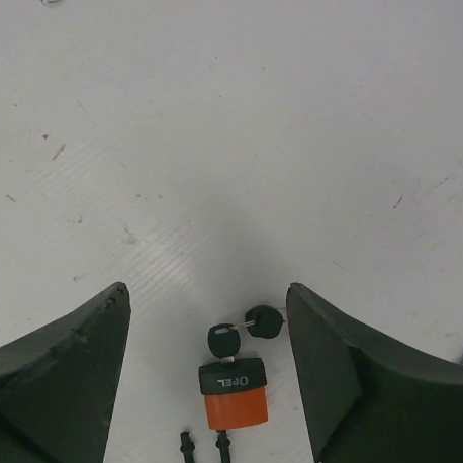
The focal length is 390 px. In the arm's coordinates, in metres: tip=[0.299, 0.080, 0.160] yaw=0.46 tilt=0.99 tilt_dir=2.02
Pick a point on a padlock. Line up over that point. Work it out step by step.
Padlock: at (233, 386)
Spot straight below the gripper: (206, 291)
Offset right in the image ≈ 0.018 m
Offset up in the image ≈ -0.063 m
Image right, in the arm's axes = (cos(yaw), sin(yaw)) = (cos(0.46), sin(0.46)) = (0.896, 0.444)
Image up, in the arm's axes = (-sin(yaw), cos(yaw)) = (-0.444, 0.896)
Move = offset right * image right + offset up * image up = 0.018 * (0.896, 0.444) + (-0.063) * (-0.444, 0.896) = (0.044, -0.048) m
Goal = tip + move = (0.299, 0.080) + (0.044, -0.048) = (0.343, 0.032) m
Distance to move = sqrt(0.044^2 + (-0.048)^2) = 0.065 m
Lined up already (within 0.02 m)? 0.065 >= 0.02, so no
